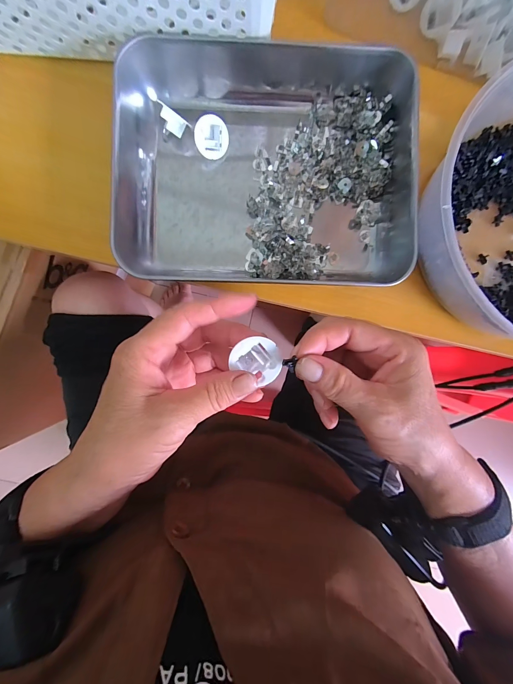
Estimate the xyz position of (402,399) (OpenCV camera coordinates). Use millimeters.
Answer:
(84, 33, 168)

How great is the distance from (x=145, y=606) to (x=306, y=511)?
110 millimetres

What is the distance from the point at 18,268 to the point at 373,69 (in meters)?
0.418

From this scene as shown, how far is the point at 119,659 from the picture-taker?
123 mm

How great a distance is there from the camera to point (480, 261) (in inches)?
11.39

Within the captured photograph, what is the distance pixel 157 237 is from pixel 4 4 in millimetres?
195

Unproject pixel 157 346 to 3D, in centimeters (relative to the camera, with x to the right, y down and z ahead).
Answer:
(-5.8, 0.3, 16.9)

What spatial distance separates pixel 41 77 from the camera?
0.899ft

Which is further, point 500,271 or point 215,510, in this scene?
point 500,271

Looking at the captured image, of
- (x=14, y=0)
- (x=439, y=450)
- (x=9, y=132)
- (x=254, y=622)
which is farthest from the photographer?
(x=9, y=132)

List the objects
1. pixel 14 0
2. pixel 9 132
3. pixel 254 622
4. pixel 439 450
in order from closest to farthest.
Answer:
pixel 254 622 → pixel 439 450 → pixel 14 0 → pixel 9 132

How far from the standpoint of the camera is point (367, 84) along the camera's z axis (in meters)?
0.270

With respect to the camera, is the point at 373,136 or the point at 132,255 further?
the point at 373,136

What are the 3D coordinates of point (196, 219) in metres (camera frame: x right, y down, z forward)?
(-0.058, -0.118, 0.281)

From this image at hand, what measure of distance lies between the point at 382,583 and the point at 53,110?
1.476 feet

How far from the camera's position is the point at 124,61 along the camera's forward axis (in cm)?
23.5

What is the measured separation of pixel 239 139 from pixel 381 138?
135 millimetres

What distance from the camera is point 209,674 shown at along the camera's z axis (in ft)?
0.401

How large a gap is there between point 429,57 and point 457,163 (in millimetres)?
115

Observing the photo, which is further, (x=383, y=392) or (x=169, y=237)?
(x=169, y=237)

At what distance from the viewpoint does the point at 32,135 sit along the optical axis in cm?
26.7

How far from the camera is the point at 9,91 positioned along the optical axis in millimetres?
271

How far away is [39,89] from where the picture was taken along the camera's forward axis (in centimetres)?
27.2
